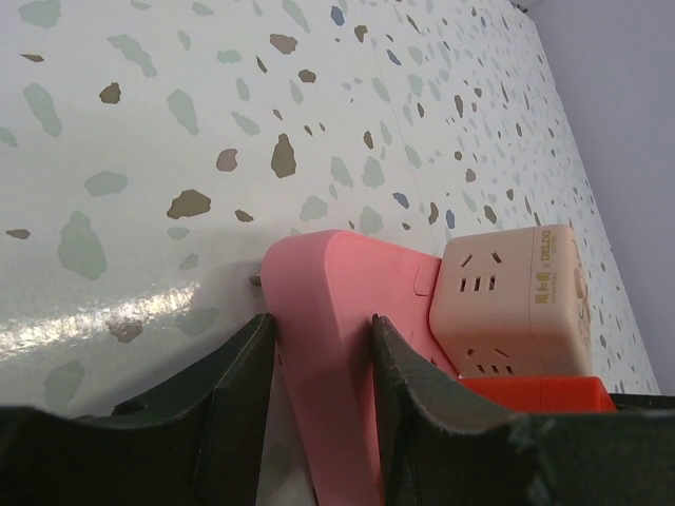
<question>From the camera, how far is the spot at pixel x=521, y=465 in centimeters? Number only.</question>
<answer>3.4</answer>
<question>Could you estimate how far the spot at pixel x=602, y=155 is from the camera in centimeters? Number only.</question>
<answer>65.6</answer>
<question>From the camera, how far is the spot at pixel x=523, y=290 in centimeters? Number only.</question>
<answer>16.5</answer>
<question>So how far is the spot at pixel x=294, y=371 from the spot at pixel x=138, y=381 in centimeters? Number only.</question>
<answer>5.0</answer>
